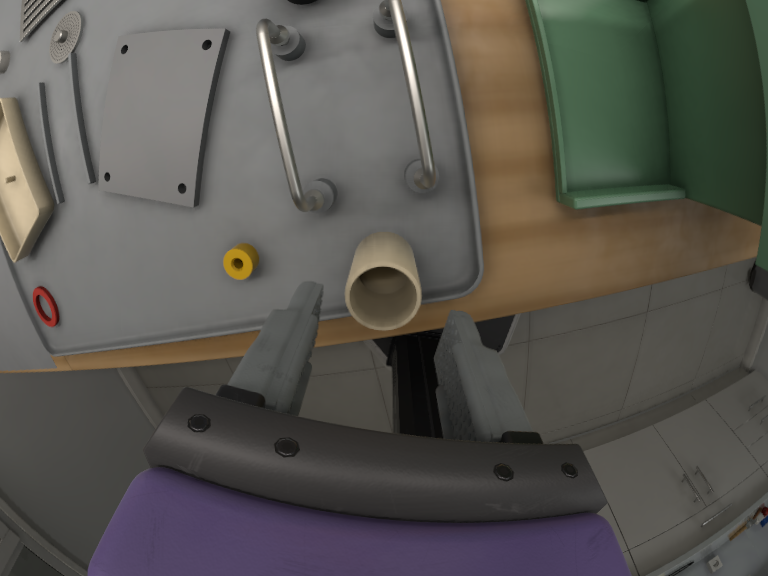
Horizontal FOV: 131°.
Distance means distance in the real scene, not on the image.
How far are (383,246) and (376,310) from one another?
3.7 centimetres

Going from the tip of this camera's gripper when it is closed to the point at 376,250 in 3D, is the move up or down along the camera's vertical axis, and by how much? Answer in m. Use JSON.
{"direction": "up", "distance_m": 0.036}

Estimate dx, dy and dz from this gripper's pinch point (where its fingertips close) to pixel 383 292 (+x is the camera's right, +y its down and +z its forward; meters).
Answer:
(0.001, -0.013, 0.062)

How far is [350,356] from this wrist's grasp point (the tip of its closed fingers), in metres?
1.112

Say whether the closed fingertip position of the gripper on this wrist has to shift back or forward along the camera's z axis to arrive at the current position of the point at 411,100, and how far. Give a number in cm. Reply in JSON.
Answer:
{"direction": "back", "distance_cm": 2.0}

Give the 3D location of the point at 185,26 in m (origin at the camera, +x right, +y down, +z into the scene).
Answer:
(-0.137, -0.181, 0.153)

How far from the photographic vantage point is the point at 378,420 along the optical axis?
1.372 m

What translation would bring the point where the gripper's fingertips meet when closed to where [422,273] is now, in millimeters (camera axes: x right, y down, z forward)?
(27, -26, 76)

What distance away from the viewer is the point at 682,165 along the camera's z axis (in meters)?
0.168

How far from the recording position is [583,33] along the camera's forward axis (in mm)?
152

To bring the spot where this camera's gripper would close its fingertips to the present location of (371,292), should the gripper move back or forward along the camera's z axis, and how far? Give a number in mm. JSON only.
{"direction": "forward", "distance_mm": 60}

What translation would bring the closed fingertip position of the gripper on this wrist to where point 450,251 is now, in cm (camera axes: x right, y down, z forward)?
(4.6, -4.1, 6.9)

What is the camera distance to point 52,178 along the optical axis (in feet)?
0.601

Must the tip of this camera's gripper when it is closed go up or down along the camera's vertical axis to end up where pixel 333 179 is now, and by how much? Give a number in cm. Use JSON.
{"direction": "up", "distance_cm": 8.5}

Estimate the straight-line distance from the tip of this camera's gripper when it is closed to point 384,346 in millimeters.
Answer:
775

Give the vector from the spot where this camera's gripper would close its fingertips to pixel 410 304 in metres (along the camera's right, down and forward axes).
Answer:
(0.015, -0.007, 0.029)

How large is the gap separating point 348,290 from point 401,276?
5.0 cm

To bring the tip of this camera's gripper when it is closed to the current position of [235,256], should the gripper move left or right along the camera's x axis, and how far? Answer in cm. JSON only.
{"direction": "left", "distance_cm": 9.8}

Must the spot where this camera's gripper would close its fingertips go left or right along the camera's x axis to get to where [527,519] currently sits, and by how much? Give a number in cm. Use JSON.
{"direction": "right", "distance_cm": 2.9}

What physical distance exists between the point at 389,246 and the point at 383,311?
3.7 cm
